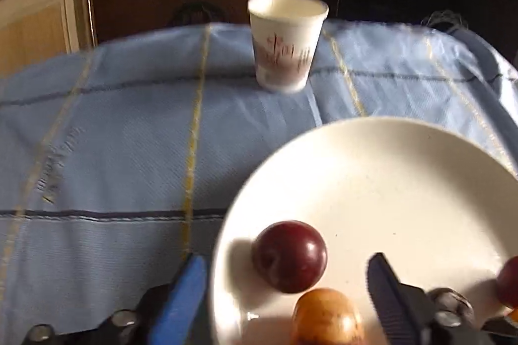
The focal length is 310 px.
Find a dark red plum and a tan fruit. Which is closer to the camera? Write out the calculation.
Dark red plum: at (289, 263), depth ≈ 14.6 cm
Tan fruit: at (327, 330), depth ≈ 11.8 cm
Depths: 11.8 < 14.6
Closer to the camera: tan fruit
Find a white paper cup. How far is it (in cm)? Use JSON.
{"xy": [286, 41], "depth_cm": 24.4}
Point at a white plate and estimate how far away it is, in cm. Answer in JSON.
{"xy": [414, 173], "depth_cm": 22.8}
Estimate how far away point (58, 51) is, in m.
0.78
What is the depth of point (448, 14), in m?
0.95
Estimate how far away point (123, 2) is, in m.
0.82
